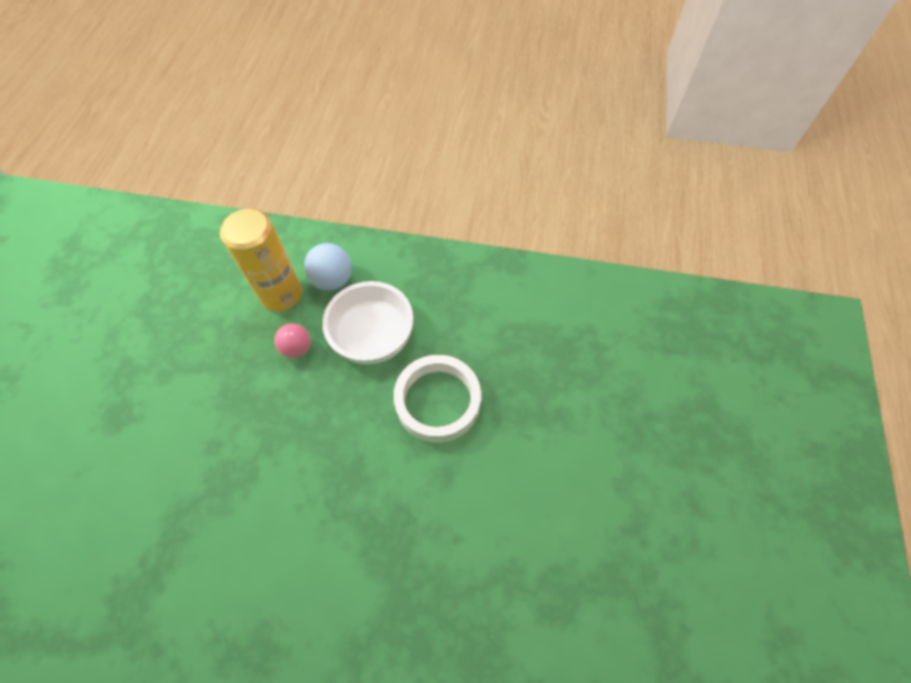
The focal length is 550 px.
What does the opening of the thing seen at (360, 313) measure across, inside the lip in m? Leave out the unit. 0.09
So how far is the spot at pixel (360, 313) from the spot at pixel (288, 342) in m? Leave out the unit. 0.10
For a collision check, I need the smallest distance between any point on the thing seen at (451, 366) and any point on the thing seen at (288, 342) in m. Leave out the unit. 0.12
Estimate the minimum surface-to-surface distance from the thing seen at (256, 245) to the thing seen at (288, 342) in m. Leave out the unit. 0.03
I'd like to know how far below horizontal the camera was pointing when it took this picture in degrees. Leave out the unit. 63
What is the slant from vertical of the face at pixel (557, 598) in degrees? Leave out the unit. 90
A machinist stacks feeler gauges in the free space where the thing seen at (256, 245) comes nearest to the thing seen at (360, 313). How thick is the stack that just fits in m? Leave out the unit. 0.05
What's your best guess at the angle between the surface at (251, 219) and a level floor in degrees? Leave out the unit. 0
